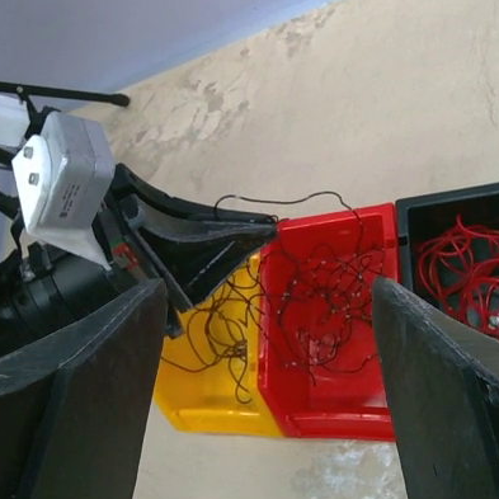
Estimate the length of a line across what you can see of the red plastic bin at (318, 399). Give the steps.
Real size ≈ 18.3 cm
Edge pixels: (325, 437), (330, 214)
Size in pixels = √((330 - 325)² + (437 - 214)²) = 223 px
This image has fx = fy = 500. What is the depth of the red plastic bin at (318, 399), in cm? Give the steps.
Depth = focal length · real size / size in pixels = 500 · 18.3 / 223 = 41.0 cm
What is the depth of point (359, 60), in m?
0.542
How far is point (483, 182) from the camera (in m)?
0.437
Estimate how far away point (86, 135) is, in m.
0.228
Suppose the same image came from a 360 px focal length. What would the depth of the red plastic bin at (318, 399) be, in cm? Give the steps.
Depth = focal length · real size / size in pixels = 360 · 18.3 / 223 = 29.5 cm
